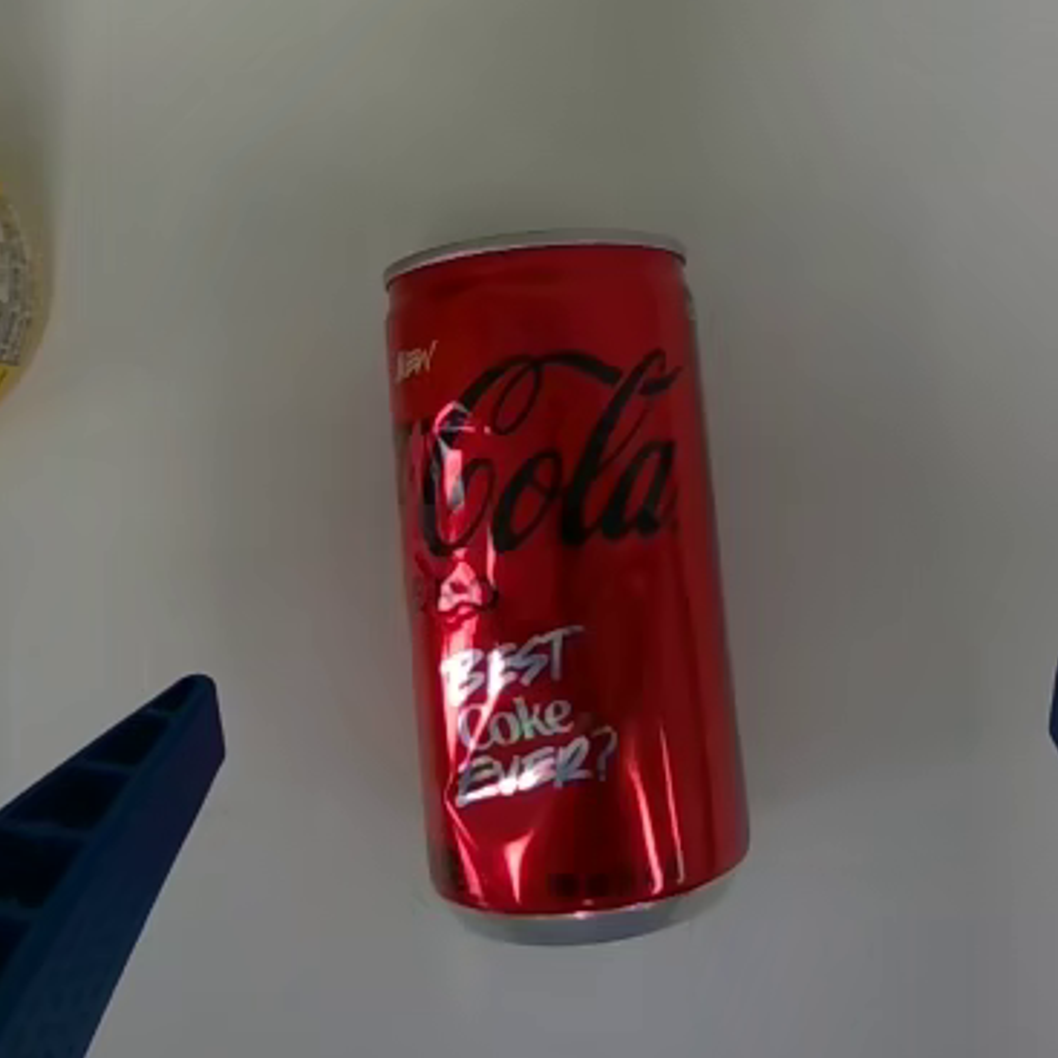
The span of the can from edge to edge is 1.9 inches.
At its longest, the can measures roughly 3.9 inches.
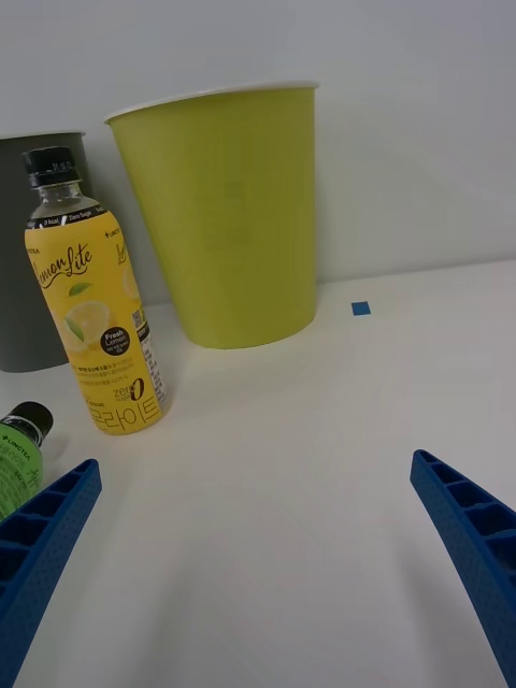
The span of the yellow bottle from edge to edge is 2.4 inches.
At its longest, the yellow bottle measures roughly 8.0 inches.
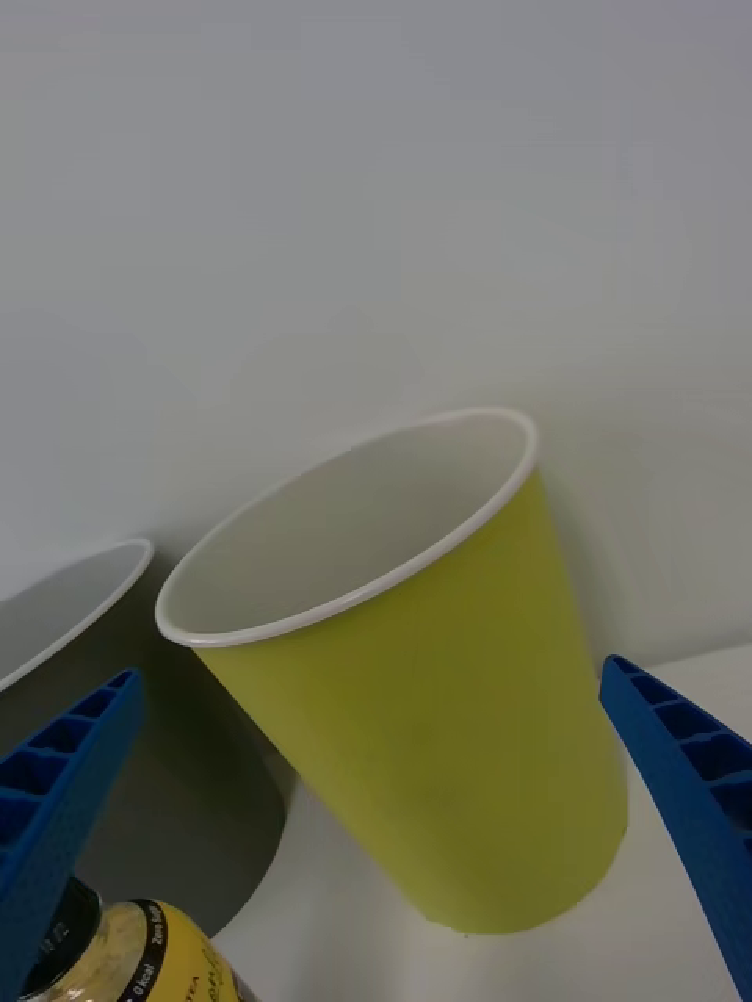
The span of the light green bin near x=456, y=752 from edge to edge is 6.5 inches.
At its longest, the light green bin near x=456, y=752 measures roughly 10.9 inches.
